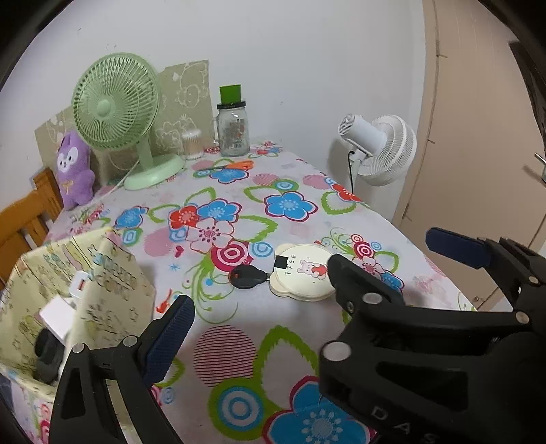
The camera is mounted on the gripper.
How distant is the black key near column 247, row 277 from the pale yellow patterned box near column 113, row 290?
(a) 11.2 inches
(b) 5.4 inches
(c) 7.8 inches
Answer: (b)
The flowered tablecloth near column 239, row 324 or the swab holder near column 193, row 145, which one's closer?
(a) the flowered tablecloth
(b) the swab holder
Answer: (a)
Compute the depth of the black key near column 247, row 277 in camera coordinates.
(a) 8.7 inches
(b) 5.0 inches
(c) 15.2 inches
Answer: (a)
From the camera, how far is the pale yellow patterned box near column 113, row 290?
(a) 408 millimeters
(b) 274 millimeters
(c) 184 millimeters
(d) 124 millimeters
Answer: (d)
